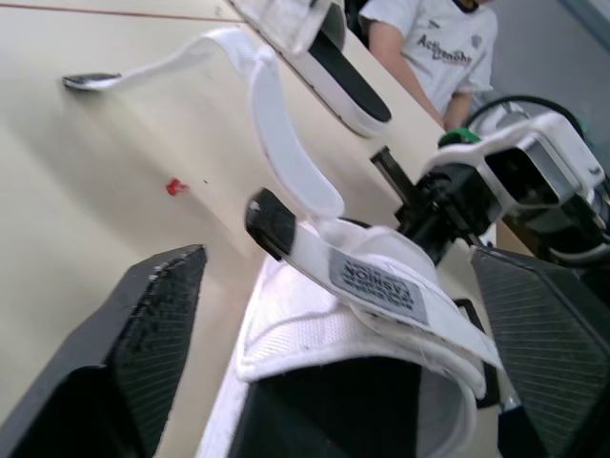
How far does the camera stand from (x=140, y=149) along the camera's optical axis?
18.4cm

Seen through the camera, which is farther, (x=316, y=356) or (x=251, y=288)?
(x=251, y=288)

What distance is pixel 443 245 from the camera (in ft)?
0.79

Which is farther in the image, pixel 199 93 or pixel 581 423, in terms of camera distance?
pixel 199 93

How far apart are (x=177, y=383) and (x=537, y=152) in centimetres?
18.5

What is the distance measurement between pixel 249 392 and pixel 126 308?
7.6 centimetres

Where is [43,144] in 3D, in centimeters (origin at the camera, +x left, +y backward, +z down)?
(10.6, -14.9, -3.5)

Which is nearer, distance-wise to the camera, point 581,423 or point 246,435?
point 581,423

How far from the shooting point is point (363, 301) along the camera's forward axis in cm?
11.7

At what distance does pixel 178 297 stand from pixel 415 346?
77 millimetres

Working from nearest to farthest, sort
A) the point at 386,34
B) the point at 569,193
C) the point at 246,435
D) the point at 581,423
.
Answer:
the point at 581,423, the point at 246,435, the point at 569,193, the point at 386,34

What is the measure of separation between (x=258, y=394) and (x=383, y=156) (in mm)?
177

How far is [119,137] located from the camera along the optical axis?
179 mm

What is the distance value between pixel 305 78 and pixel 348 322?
330mm

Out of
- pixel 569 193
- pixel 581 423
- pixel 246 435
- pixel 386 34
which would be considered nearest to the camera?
pixel 581 423

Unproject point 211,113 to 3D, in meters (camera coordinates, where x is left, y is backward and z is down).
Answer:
(0.059, -0.235, -0.074)

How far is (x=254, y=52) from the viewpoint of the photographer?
0.464 ft

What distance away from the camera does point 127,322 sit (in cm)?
6.2

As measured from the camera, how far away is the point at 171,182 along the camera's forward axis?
0.602ft

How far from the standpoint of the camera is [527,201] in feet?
0.68

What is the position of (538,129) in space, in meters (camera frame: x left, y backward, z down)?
(-0.113, -0.179, -0.049)

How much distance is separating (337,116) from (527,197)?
234mm

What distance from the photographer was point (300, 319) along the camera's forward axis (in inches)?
5.23
